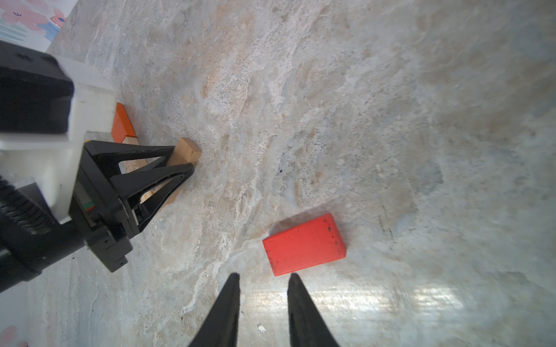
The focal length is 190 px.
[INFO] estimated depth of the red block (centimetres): 15.2
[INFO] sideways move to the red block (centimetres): right: 2.9
